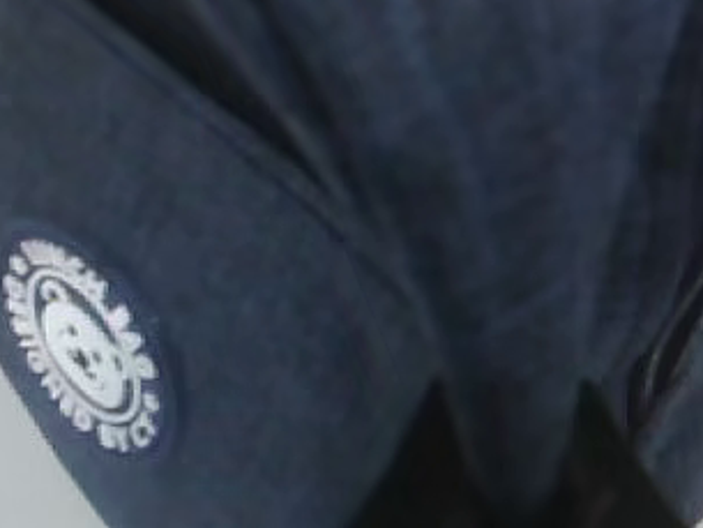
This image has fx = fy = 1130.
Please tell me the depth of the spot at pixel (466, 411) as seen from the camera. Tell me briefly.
Close to 105 millimeters.
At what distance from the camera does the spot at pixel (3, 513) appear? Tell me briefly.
The depth is 240 millimeters.
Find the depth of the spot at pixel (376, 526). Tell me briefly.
Somewhere near 90 millimeters.
